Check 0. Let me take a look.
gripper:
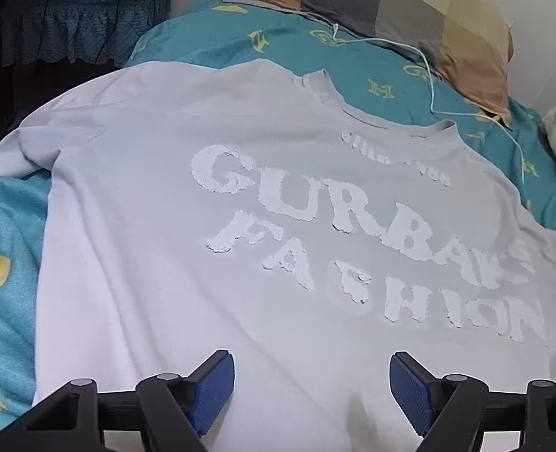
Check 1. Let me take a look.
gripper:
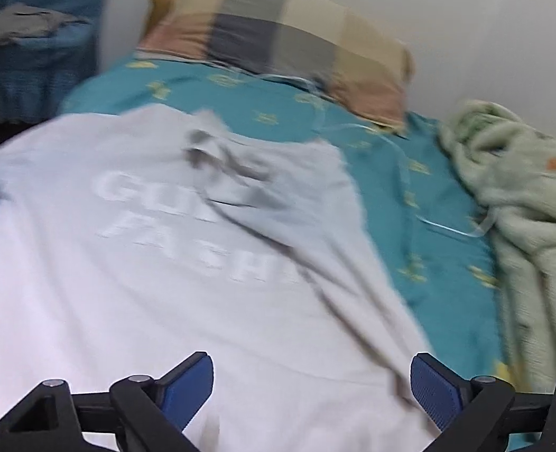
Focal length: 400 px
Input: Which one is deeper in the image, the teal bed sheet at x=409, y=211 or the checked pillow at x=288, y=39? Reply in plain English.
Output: Out of the checked pillow at x=288, y=39 and the teal bed sheet at x=409, y=211, the one further from the camera is the checked pillow.
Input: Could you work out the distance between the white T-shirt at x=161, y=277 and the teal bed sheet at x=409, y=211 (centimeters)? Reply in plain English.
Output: As the crow flies, the white T-shirt at x=161, y=277 to the teal bed sheet at x=409, y=211 is 41.8 cm.
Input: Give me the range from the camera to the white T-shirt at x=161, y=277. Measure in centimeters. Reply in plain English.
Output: Seen from the camera, the white T-shirt at x=161, y=277 lies at a depth of 32.3 cm.
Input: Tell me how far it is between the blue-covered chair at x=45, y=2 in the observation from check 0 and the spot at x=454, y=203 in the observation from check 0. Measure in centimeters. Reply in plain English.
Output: Going straight from the blue-covered chair at x=45, y=2 in the observation from check 0 to the spot at x=454, y=203 in the observation from check 0 covers 87.5 cm.
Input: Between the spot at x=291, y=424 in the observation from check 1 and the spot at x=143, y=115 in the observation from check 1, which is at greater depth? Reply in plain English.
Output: Given the spot at x=291, y=424 in the observation from check 1 and the spot at x=143, y=115 in the observation from check 1, the farther one from the lens is the spot at x=143, y=115 in the observation from check 1.
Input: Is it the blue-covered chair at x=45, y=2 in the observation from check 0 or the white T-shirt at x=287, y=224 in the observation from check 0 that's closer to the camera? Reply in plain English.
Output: Looking at the blue-covered chair at x=45, y=2 in the observation from check 0 and the white T-shirt at x=287, y=224 in the observation from check 0, the camera sits closer to the white T-shirt.
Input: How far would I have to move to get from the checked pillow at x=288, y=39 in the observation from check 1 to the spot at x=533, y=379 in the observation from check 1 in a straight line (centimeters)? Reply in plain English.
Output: Going straight from the checked pillow at x=288, y=39 in the observation from check 1 to the spot at x=533, y=379 in the observation from check 1 covers 93.7 cm.
